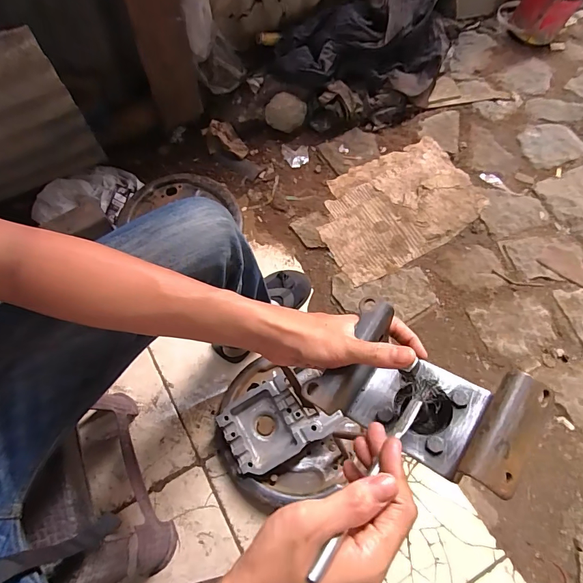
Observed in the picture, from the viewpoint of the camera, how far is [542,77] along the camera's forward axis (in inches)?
47.97

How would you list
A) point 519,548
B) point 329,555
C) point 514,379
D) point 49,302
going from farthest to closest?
point 519,548 → point 49,302 → point 514,379 → point 329,555

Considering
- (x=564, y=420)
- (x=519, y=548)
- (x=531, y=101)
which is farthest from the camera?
(x=531, y=101)

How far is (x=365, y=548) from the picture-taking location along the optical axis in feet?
0.740

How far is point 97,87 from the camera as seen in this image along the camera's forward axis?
35.64 inches

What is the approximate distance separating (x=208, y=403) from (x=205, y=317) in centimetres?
51.1

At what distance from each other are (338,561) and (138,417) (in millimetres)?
654

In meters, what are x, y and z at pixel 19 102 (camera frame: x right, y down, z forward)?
(-0.484, -0.335, 0.677)

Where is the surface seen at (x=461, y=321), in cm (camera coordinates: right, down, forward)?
(37.9, 6.9, 88.4)

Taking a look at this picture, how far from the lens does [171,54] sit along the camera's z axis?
900mm

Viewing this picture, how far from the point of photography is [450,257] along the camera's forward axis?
941 millimetres

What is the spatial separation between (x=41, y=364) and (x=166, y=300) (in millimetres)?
158

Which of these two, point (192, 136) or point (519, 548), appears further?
point (192, 136)

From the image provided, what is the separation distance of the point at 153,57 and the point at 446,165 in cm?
77.0

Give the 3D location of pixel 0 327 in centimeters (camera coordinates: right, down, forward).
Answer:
(-28.6, 3.5, 36.6)

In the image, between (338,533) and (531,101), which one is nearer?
(338,533)

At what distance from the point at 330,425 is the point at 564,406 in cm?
48.0

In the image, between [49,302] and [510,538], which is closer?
[49,302]

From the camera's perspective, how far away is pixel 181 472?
72.8 cm

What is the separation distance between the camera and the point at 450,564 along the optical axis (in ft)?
2.215

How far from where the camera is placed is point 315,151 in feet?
3.501

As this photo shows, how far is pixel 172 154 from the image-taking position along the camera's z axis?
1050mm

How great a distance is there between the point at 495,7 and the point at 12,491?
1793 mm
